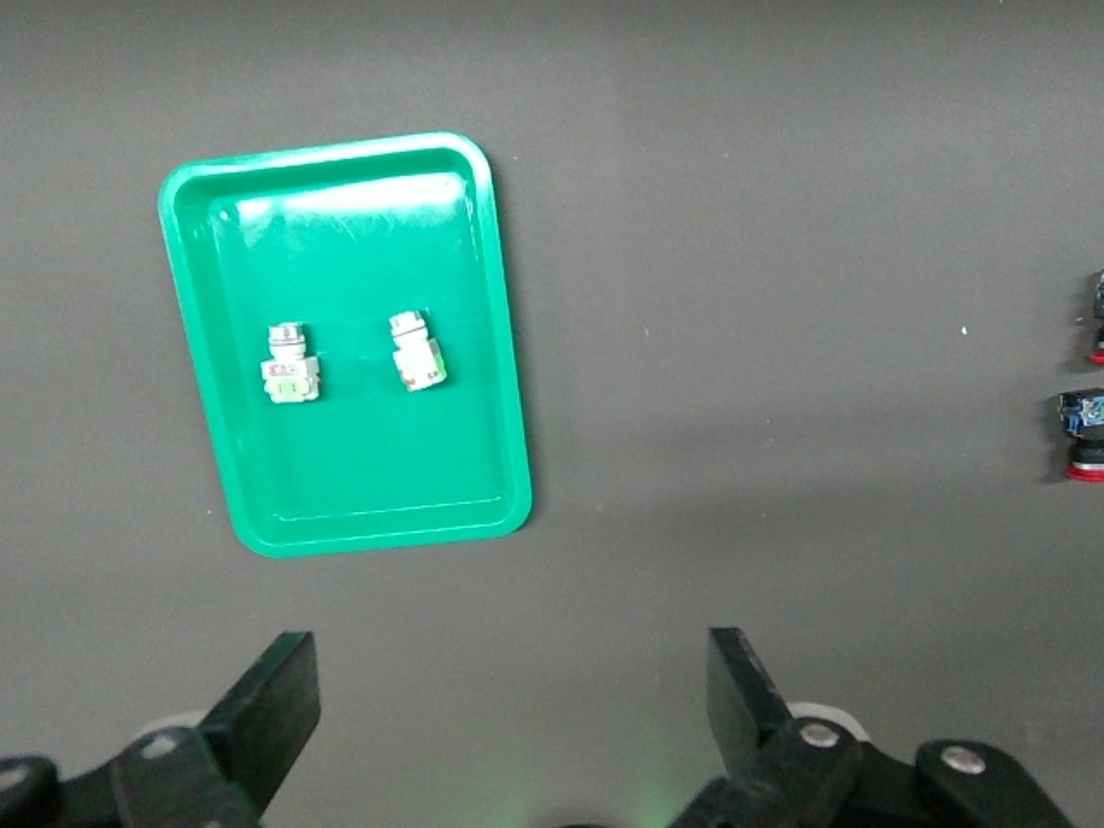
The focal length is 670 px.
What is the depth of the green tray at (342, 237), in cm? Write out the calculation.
Real size ≈ 33.2 cm
Edge pixels: (320, 149), (369, 548)
Apparent size = sqrt((369 - 320)^2 + (548 - 149)^2) = 402 px
Depth = focal length * real size / apparent size = 670 * 33.2 / 402 = 55.3 cm
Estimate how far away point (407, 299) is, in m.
0.56
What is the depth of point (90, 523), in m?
0.61
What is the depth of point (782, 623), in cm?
62.9
